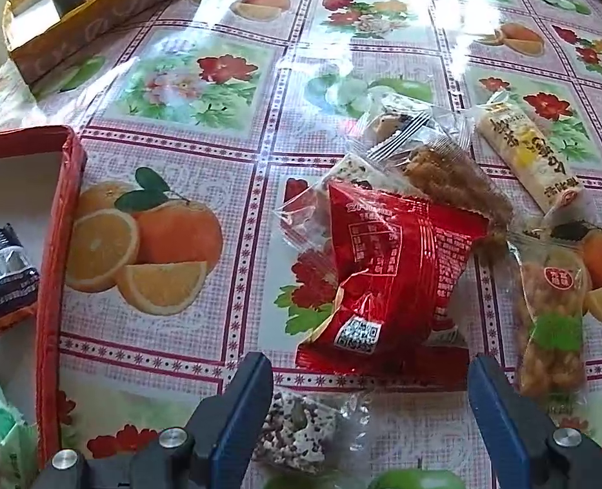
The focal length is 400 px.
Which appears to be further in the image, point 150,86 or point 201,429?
point 150,86

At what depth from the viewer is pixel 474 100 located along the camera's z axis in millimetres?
248

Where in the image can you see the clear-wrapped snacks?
[442,172]

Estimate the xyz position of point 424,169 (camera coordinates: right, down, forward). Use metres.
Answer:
(0.060, -0.038, 0.187)

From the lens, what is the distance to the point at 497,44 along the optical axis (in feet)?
0.939

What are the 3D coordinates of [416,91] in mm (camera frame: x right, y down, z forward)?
(77, -108, 254)

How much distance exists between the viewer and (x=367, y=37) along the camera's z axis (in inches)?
11.43

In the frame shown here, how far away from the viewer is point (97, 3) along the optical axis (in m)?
0.241

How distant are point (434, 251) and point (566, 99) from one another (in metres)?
0.220

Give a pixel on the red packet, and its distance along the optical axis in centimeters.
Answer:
[393,271], 14.7 centimeters

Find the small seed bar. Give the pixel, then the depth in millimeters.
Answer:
[300, 429], 142 millimeters

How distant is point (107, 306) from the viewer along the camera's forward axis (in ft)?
0.569

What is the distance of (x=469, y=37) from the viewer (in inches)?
11.45

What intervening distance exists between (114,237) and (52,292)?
0.164ft

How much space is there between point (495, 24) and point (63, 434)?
446 millimetres

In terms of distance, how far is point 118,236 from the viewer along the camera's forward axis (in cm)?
19.1

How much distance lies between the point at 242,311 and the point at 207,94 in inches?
5.80

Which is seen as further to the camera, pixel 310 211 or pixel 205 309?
pixel 310 211

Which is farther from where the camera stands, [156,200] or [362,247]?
[156,200]

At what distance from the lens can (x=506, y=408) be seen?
0.258 ft

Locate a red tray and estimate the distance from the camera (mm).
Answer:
[53, 271], 148 mm
